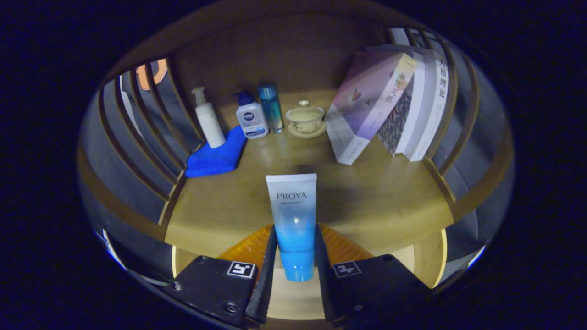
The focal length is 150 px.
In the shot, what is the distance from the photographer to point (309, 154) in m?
0.263

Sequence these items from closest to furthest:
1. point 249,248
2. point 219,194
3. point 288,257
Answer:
point 249,248 → point 288,257 → point 219,194

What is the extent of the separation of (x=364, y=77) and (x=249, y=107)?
0.216 meters

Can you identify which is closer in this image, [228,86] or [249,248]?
[249,248]

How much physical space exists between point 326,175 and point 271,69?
10.49 inches

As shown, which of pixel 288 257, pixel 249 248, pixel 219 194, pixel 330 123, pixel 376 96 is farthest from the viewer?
pixel 330 123

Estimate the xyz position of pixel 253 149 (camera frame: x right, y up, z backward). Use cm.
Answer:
(-9.0, 4.3, -29.3)

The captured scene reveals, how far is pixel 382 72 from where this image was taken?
0.119m

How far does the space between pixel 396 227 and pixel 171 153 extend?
16.93 inches

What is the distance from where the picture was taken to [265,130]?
306mm

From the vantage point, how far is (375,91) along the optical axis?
5.54 inches

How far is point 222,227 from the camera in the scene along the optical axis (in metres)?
0.173

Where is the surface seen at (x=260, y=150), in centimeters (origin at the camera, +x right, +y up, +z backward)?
(-7.4, 3.9, -28.8)

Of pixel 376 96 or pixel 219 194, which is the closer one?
pixel 376 96

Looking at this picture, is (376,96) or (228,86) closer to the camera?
(376,96)

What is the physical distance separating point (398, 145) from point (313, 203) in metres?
0.210

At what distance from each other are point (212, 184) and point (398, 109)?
0.370m

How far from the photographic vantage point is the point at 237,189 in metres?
0.223

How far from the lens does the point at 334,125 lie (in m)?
0.257

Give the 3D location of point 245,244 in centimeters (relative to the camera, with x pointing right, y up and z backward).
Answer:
(-4.1, -7.0, -9.5)

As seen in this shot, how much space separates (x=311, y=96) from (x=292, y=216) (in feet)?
0.947

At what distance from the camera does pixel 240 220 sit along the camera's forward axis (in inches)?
7.16

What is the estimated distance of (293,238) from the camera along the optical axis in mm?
115
